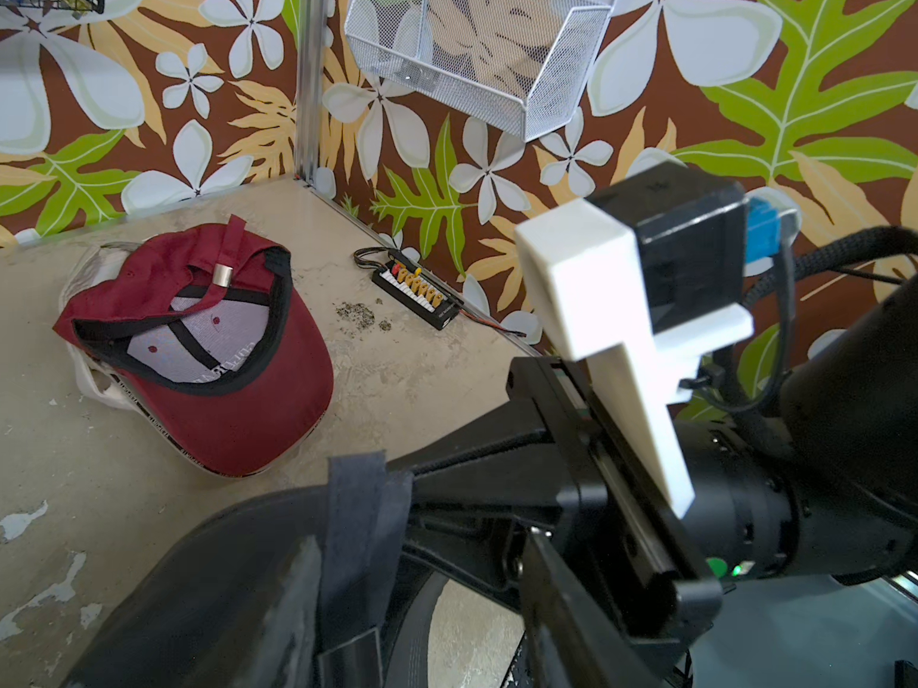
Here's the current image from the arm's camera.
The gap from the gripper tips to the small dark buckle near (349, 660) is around 0.050 m.
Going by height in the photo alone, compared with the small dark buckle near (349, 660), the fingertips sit higher.
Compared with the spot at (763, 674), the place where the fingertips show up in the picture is higher.
